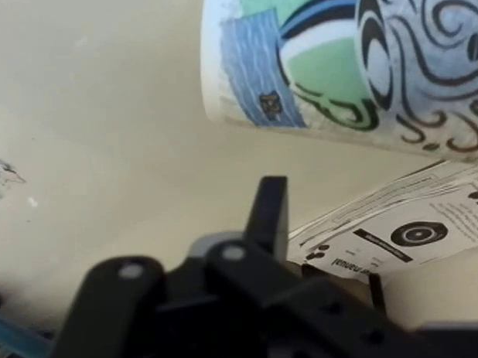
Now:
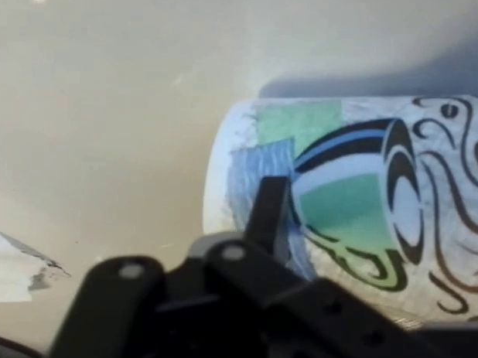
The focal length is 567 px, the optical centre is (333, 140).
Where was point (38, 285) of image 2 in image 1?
out of view
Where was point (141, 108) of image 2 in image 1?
out of view
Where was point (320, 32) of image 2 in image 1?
out of view
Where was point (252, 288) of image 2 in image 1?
on the gripper
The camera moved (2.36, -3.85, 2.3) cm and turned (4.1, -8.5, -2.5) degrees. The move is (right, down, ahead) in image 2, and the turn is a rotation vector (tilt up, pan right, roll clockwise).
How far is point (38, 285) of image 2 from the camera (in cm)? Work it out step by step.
Same point in image 1: out of view, so can't triangulate
Estimated depth ~ 36.0 cm
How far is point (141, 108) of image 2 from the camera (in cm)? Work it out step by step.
Same point in image 1: out of view, so can't triangulate
Estimated depth ~ 21.8 cm
